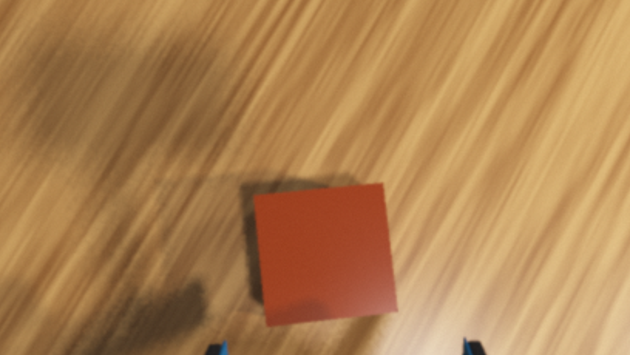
What is the depth value of the block located at column 325, row 253? Reply in plain English.
Answer:
The depth is 20.6 cm.
please estimate depth for the point at column 277, row 255
Reply in plain English.
Answer:
About 20.6 cm.
Measure the block located at column 325, row 253 to the point at column 277, row 255, straight line. Reply in plain English.
Answer:
Around 1.6 cm, point to point.
Less than 60 cm from the camera: is that where the point at column 590, row 198 is?
Answer:
Yes.
depth from camera for the point at column 377, row 119
Reply in plain English.
Answer:
Somewhere near 25.8 cm.
Camera-to-point at column 31, row 314 range? Reply in plain English.
Answer:
24.7 cm.
